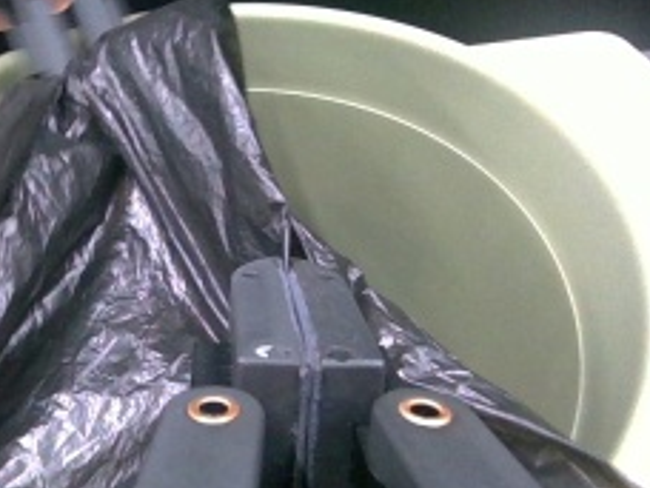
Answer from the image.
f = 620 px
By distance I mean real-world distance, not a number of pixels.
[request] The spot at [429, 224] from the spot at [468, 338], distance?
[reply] I get 0.044 metres.
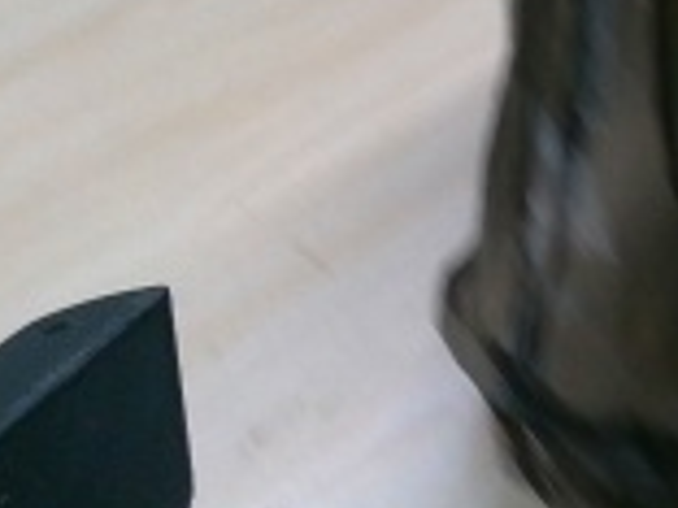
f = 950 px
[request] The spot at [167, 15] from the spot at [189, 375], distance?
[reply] I get 0.189 metres.
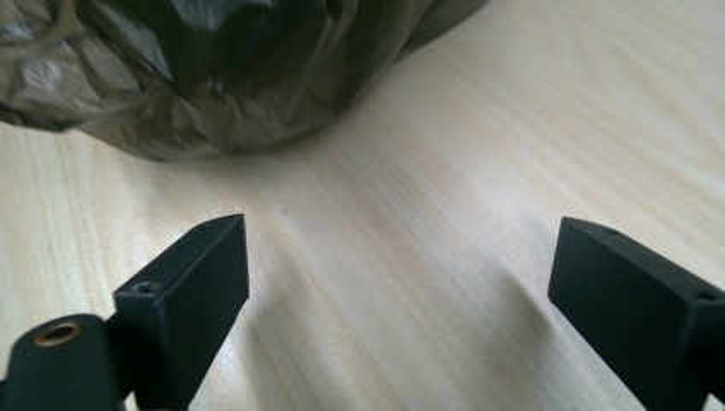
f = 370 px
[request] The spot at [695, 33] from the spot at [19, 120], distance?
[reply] I get 0.262 metres.
